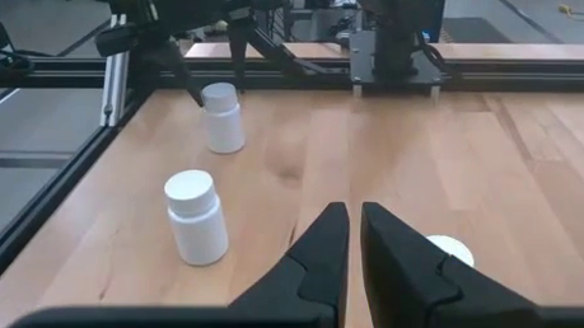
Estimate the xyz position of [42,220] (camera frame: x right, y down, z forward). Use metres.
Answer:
(-0.236, 0.054, 0.404)

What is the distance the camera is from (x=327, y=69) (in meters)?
0.596

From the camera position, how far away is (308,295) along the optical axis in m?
0.060

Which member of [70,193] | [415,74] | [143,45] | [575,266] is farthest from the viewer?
[415,74]

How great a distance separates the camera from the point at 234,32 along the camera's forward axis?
0.403m

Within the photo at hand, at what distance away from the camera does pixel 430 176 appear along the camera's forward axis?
420 mm

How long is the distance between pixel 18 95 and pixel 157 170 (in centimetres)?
258.4

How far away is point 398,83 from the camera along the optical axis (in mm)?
555

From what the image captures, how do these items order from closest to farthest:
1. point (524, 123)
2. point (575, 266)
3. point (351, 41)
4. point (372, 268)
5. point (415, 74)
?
1. point (372, 268)
2. point (575, 266)
3. point (524, 123)
4. point (415, 74)
5. point (351, 41)

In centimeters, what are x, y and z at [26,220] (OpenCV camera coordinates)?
(-24.5, 5.2, 39.4)

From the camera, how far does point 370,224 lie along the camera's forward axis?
0.089 m

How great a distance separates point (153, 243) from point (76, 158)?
18.5cm

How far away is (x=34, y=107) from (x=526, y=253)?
2.653 metres

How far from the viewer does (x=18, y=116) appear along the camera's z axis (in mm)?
2287

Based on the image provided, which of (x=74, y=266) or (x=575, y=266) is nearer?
(x=575, y=266)

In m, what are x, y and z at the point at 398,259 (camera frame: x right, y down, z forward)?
(0.020, 0.017, 0.073)

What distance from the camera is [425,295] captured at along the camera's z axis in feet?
0.203

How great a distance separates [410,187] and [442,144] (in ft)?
0.314

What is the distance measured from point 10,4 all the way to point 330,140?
4697 mm

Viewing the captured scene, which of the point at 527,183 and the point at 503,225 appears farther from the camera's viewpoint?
the point at 527,183

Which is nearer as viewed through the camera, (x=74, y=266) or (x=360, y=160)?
(x=74, y=266)

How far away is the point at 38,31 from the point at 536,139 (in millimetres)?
3757

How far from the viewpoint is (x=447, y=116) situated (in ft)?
1.707
